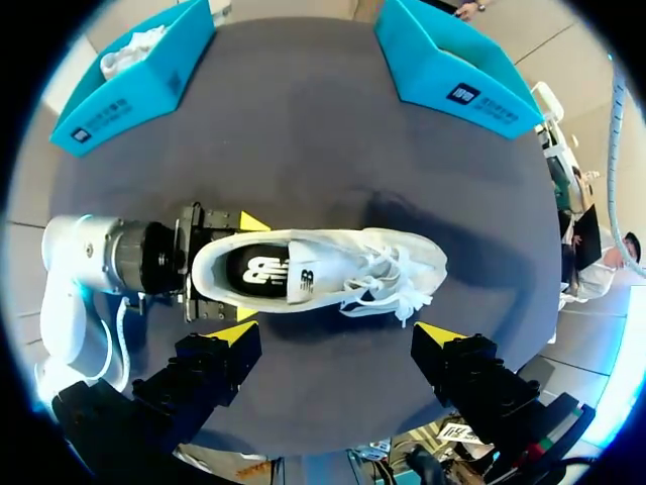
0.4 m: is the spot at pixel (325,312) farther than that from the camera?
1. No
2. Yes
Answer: 1.
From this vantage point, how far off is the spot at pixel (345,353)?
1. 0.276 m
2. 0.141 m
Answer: 1.
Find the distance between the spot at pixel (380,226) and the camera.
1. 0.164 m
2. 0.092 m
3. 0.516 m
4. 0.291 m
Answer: 4.
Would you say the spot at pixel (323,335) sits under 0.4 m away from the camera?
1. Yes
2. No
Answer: 1.
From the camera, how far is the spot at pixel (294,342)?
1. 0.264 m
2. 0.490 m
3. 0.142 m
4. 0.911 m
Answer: 1.
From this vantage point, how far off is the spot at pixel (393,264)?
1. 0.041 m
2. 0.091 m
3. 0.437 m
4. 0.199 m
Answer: 4.
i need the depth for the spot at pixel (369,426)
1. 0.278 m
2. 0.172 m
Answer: 1.
